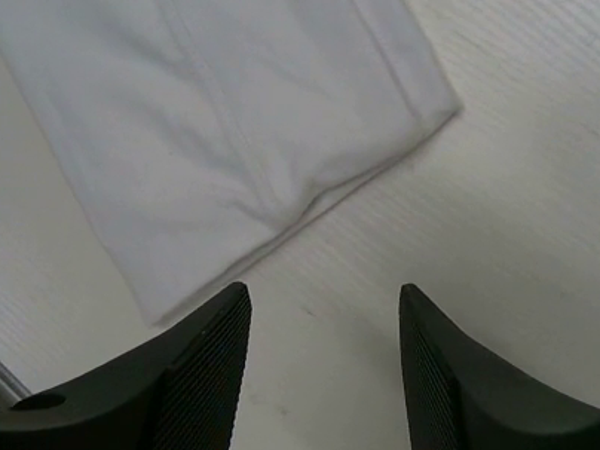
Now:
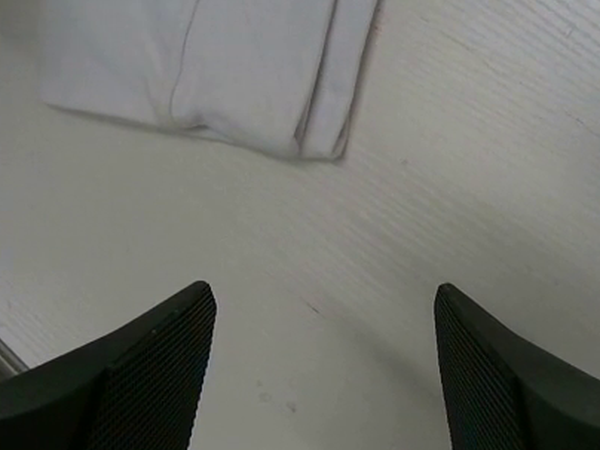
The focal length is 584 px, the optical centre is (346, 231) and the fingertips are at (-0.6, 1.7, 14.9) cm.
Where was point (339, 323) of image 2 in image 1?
[331, 324]
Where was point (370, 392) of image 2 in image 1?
[359, 392]
